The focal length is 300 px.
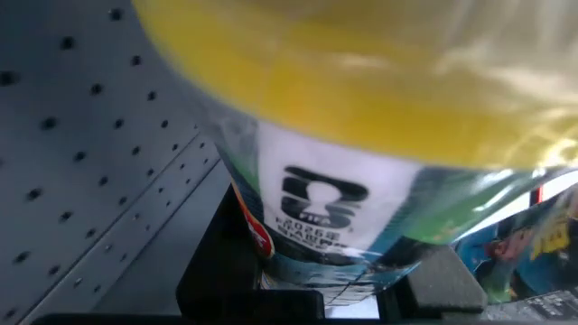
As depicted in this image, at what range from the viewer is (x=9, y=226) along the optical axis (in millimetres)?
127

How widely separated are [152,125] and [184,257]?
11.1 cm

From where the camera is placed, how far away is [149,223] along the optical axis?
221mm

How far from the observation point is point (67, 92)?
0.123 metres

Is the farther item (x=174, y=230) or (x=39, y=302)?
(x=174, y=230)

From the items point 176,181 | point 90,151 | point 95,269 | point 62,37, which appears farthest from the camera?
point 176,181

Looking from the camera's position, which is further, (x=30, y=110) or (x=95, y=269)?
(x=95, y=269)

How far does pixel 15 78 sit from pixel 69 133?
32mm

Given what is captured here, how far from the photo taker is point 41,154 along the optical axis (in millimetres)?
124

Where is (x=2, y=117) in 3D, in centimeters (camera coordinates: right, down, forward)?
(-10.5, -1.8, 10.6)

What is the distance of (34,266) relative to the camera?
147 mm

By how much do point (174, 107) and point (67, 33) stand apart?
77 millimetres

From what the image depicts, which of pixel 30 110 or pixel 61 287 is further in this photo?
pixel 61 287

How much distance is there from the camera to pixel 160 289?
0.713 ft

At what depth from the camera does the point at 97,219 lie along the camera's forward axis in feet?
0.560

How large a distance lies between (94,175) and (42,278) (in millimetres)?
61

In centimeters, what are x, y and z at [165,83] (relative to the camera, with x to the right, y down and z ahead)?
(-7.2, -4.9, 17.1)

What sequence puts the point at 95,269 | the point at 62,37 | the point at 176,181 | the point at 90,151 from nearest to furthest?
the point at 62,37 → the point at 90,151 → the point at 95,269 → the point at 176,181

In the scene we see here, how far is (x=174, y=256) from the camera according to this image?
0.229 metres

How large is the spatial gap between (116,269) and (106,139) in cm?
10.9

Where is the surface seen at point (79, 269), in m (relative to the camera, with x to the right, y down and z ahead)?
(-0.126, 0.062, 0.175)

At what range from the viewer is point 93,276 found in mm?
189
